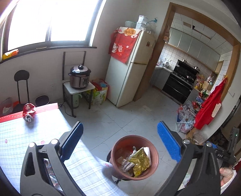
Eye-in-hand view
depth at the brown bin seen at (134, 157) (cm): 34.8
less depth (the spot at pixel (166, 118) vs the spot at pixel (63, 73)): spot at pixel (63, 73)
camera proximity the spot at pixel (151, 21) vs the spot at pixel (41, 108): spot at pixel (41, 108)
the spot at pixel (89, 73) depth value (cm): 111.8
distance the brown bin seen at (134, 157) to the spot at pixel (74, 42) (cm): 155.1
